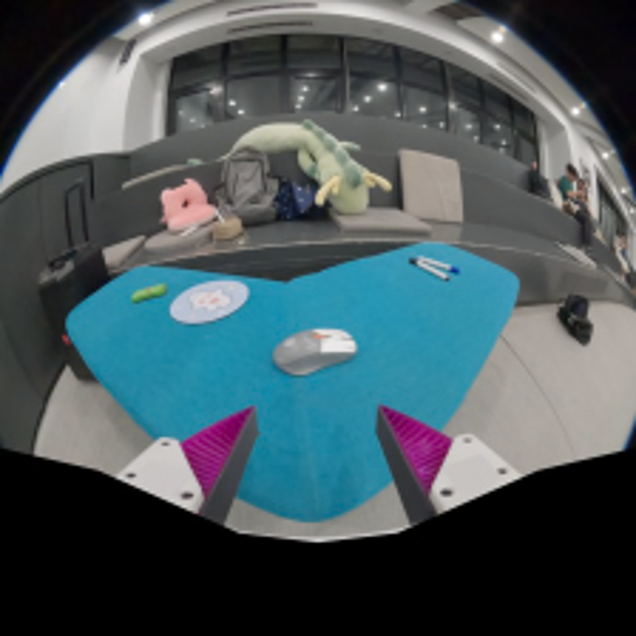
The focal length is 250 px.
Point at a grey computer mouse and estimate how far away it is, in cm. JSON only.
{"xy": [313, 350], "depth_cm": 35.6}
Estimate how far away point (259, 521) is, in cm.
46.0
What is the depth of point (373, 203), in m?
1.411
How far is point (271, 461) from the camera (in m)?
0.248
